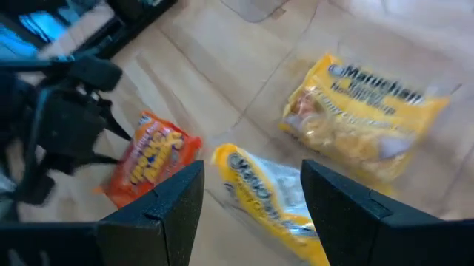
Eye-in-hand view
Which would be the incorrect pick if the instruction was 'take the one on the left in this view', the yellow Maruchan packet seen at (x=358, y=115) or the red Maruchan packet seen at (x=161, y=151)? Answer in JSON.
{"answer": "the yellow Maruchan packet"}
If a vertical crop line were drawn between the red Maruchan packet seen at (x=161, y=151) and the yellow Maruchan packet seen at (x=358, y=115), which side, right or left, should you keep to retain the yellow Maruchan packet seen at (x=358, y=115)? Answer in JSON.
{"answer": "right"}
